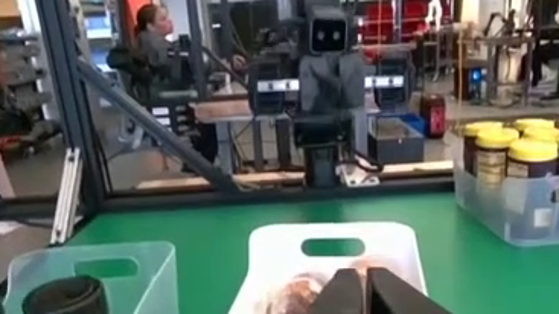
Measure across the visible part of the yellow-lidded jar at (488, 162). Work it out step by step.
Physical span ≈ 7.3 cm
Endpoints: (482, 183), (500, 128)
Span in the image = √((500 - 482)² + (183 - 128)²) = 58 px
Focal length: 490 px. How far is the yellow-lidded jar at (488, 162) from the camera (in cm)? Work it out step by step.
Depth = focal length · physical span / span in the image = 490 · 7.3 / 58 = 61.7 cm
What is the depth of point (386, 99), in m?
0.594
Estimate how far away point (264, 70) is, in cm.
56.8
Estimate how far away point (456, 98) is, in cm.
495.0
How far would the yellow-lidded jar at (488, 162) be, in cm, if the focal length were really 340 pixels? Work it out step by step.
Depth = focal length · physical span / span in the image = 340 · 7.3 / 58 = 42.8 cm
